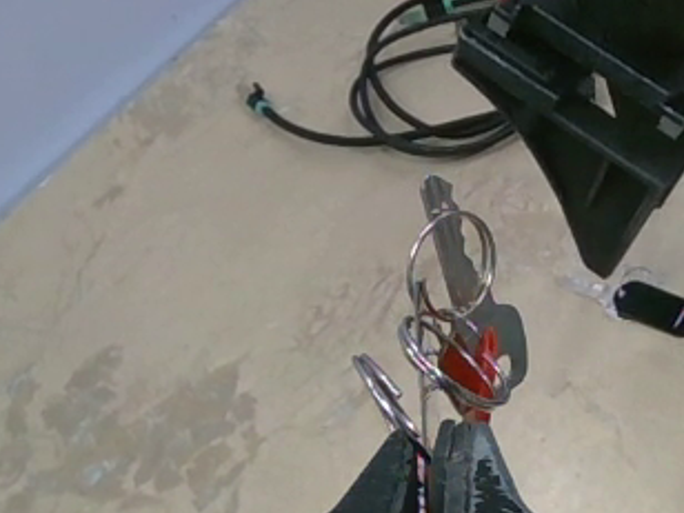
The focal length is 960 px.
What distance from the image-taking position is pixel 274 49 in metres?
0.77

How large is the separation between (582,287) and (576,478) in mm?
116

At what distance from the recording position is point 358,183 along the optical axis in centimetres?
62.2

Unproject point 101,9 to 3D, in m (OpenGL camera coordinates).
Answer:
(-0.184, 0.192, -0.789)

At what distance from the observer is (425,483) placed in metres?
0.12

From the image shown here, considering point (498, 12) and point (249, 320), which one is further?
point (249, 320)

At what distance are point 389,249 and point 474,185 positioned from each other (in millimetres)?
67

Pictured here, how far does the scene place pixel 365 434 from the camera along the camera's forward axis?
482mm

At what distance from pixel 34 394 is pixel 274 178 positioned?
0.653 ft

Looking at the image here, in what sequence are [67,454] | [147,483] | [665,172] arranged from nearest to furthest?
1. [665,172]
2. [147,483]
3. [67,454]

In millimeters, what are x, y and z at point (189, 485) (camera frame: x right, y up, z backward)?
(-75, -116, -498)

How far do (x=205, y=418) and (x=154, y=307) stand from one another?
103mm

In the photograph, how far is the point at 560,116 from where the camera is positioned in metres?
0.37

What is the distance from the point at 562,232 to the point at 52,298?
1.076ft

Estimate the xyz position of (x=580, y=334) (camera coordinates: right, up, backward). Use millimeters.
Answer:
(123, -40, -479)

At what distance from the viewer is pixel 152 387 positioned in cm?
55.7

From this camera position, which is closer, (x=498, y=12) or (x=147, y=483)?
(x=498, y=12)

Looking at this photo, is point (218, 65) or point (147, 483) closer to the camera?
point (147, 483)

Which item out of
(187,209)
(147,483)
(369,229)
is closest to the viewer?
(147,483)

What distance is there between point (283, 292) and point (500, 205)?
0.14 metres

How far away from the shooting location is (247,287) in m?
0.59

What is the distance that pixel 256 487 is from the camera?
1.588ft

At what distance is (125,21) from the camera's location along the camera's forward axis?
808 mm
